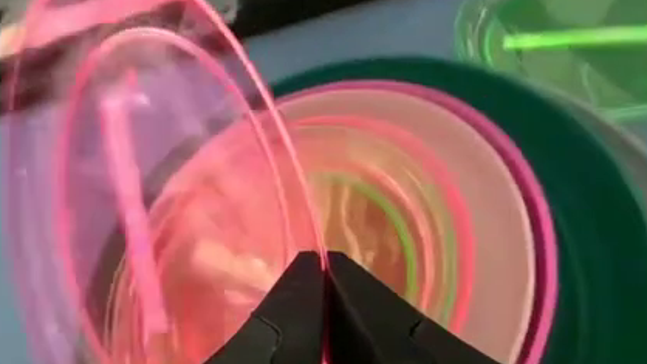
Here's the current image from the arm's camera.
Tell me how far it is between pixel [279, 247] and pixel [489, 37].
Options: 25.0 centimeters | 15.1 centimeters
25.0 centimeters

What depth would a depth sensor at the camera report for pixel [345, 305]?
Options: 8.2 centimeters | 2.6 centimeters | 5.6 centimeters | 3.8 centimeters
8.2 centimeters

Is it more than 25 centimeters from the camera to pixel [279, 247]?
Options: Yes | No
No

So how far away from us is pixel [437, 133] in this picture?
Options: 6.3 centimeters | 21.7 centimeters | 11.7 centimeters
21.7 centimeters

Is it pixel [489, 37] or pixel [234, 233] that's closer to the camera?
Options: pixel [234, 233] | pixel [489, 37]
pixel [234, 233]

